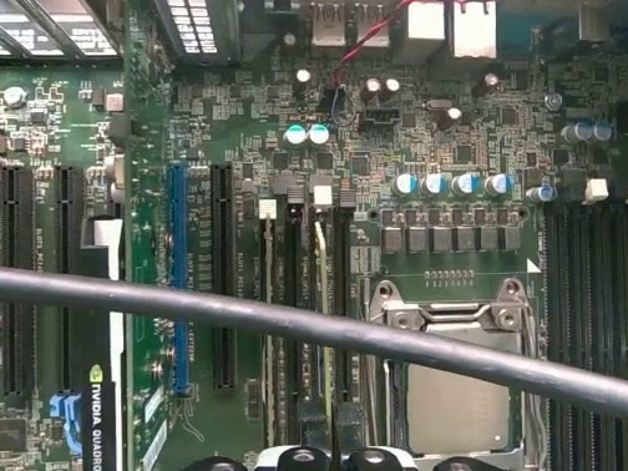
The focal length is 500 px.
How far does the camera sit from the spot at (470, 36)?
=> Depth: 19 centimetres.
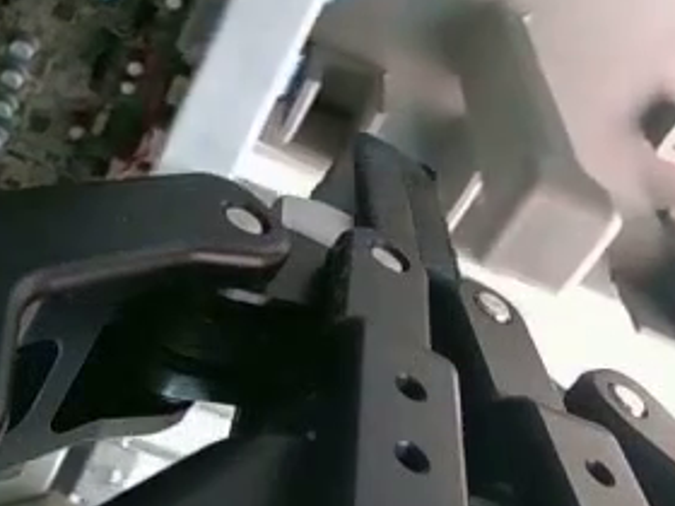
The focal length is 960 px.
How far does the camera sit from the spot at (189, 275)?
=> Depth: 11 centimetres.
